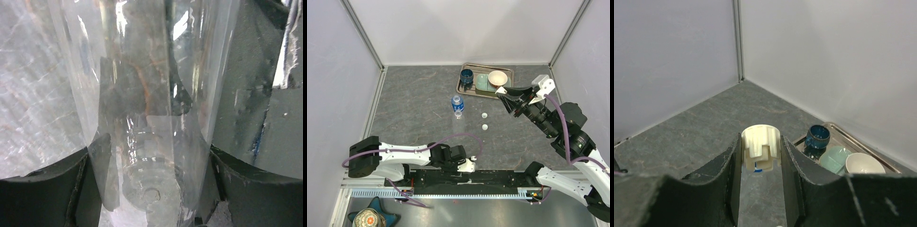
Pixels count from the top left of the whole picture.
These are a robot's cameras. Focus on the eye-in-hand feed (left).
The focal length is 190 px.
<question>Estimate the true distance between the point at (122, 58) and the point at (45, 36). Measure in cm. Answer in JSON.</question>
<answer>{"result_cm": 5.3}</answer>
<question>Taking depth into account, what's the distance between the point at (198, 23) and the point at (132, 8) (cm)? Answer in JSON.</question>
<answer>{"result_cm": 4.0}</answer>
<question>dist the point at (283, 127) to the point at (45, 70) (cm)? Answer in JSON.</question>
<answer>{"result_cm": 18.1}</answer>
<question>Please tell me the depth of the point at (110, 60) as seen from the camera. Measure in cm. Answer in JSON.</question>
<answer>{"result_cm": 12.5}</answer>
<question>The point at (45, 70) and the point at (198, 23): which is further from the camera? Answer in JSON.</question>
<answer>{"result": "point at (45, 70)"}</answer>
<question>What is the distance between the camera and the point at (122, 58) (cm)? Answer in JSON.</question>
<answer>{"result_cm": 12.3}</answer>
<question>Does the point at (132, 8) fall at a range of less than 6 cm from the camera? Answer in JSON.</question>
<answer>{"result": false}</answer>
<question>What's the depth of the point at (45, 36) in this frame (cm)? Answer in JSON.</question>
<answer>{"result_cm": 12.2}</answer>
